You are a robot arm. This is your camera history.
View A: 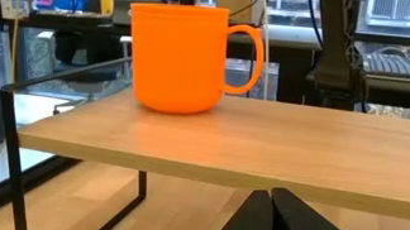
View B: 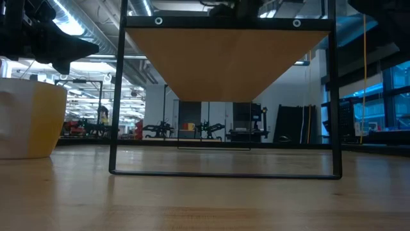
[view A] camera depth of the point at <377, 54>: 139.2 centimeters.
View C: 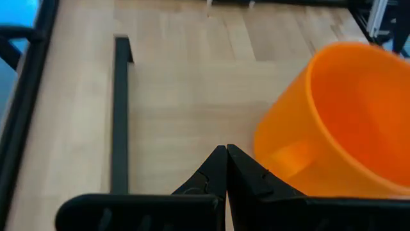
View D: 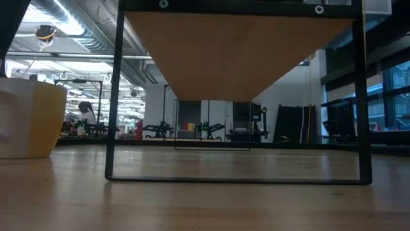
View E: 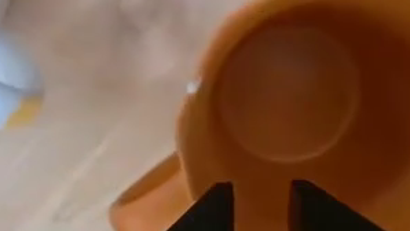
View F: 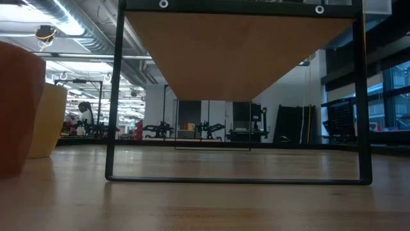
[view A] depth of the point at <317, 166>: 26.6 centimeters.
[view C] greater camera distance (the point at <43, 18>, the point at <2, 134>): The point at <43, 18>.
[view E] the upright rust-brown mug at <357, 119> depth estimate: 18.2 centimeters.
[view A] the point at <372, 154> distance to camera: 29.0 centimeters.
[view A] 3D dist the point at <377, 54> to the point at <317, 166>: 126.5 centimeters.
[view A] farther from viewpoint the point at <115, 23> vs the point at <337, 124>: The point at <115, 23>.
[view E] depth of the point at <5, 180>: 20.8 centimeters.
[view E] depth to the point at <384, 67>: 16.2 centimeters.
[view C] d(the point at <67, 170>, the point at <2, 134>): 10.0 centimeters.
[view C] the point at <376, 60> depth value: 13.9 centimeters.
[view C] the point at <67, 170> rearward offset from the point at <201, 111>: 9.1 centimeters.
